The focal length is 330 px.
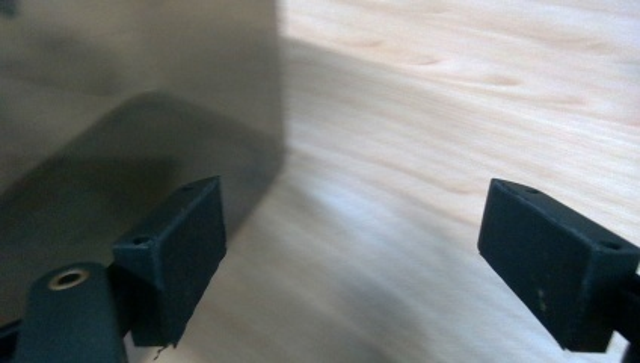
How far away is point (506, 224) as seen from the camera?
8.7 centimetres

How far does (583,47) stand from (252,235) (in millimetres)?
245

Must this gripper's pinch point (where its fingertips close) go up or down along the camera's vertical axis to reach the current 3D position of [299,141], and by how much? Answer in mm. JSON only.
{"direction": "up", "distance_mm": 28}

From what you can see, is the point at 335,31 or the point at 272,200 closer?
the point at 272,200

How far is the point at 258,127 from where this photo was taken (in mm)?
190

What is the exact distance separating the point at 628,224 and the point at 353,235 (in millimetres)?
120

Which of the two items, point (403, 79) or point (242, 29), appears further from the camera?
point (242, 29)

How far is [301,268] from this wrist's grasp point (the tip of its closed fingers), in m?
0.044

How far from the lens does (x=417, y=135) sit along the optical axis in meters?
0.180

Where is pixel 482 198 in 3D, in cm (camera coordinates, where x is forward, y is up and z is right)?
(15.4, -0.8, 7.7)

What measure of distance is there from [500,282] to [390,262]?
0.145 ft

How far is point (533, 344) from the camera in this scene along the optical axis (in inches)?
4.66

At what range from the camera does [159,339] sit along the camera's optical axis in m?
0.066

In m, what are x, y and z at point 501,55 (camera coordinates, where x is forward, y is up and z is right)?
(0.218, 0.084, 0.122)

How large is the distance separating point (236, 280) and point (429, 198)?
95 mm

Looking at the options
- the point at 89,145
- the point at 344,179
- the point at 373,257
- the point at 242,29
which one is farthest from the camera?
the point at 242,29

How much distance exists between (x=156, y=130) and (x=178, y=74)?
53 mm

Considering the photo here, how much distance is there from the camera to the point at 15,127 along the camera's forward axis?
201 mm

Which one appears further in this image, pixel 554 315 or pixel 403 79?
pixel 403 79

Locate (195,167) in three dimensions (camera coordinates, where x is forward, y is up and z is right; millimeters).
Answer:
(175, 7, -66)

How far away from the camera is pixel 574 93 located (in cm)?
19.3

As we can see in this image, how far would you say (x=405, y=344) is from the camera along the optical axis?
12.1 cm

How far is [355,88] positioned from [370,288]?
124 mm

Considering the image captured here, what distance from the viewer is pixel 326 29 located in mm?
247

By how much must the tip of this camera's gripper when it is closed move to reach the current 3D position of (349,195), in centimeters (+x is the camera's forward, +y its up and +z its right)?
(4.7, -0.1, 0.6)

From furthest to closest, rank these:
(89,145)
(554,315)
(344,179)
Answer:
(89,145), (344,179), (554,315)

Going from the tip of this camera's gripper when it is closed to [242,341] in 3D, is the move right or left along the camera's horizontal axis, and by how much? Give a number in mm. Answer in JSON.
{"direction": "left", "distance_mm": 38}
